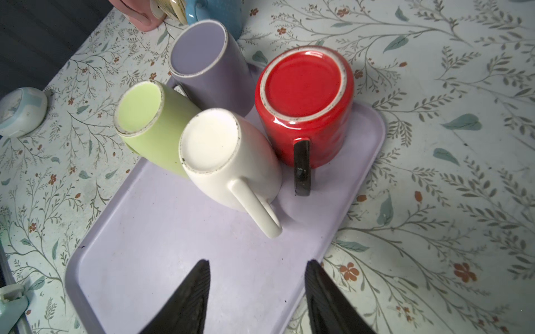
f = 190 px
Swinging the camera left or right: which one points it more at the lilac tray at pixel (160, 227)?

Left.

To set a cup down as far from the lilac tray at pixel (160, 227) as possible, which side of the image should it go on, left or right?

Right.

